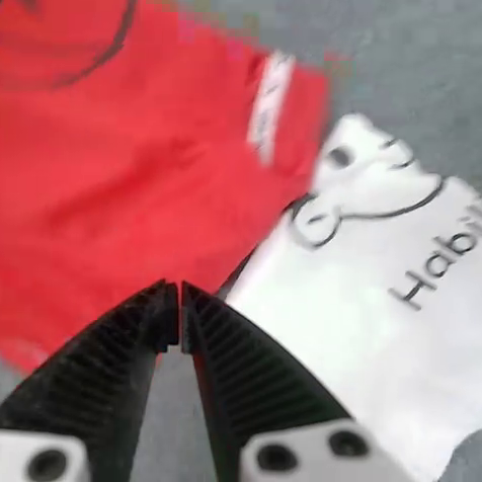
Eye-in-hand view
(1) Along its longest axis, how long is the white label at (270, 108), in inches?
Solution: 1.9 in
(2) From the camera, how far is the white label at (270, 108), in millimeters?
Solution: 223 mm
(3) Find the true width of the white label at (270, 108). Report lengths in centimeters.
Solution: 1.3 cm
